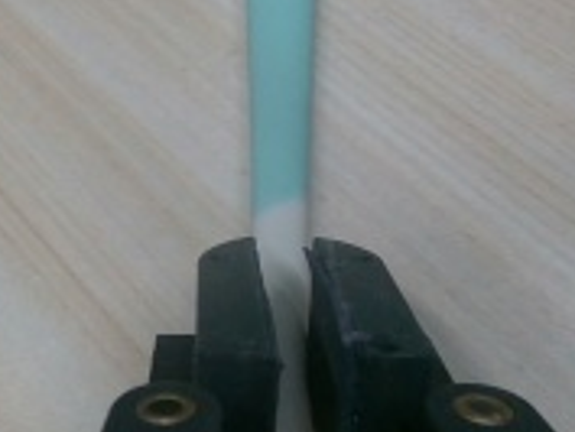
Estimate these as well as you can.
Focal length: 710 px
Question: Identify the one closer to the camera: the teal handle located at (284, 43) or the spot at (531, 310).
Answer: The spot at (531, 310)

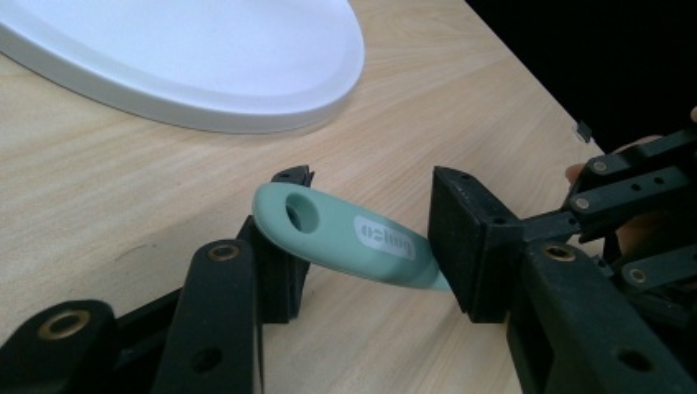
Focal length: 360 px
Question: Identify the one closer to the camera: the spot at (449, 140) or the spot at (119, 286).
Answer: The spot at (119, 286)

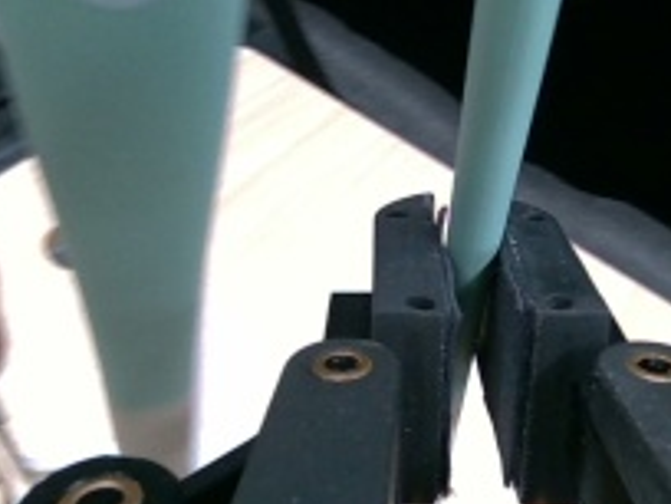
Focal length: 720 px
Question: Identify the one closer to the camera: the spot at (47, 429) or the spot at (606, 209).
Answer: The spot at (47, 429)

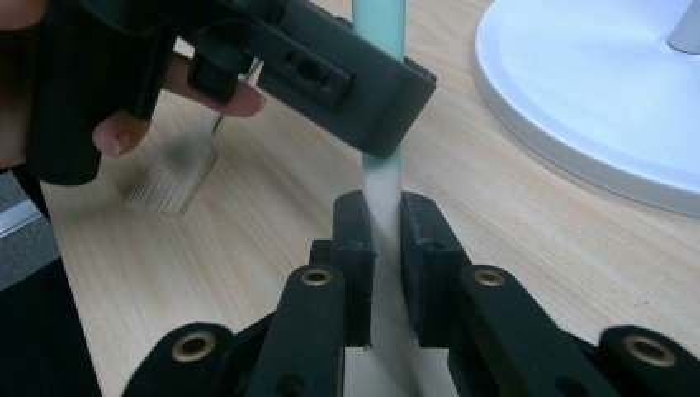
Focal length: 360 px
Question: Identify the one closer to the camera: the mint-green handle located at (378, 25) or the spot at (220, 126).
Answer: The mint-green handle located at (378, 25)

